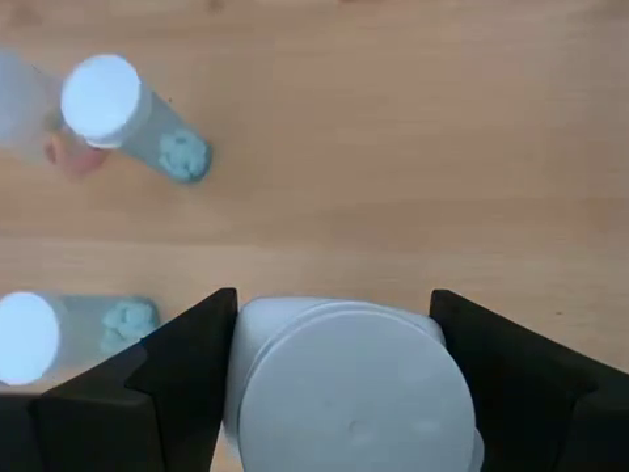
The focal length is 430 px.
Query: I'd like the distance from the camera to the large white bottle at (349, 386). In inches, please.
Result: 2.8 in
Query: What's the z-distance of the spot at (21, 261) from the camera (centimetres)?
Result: 19.0 cm
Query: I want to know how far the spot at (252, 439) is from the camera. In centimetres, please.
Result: 7.1 cm
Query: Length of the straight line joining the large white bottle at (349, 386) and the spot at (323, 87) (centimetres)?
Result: 14.2 cm
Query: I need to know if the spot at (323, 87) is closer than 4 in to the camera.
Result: no
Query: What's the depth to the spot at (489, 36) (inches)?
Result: 7.0 in
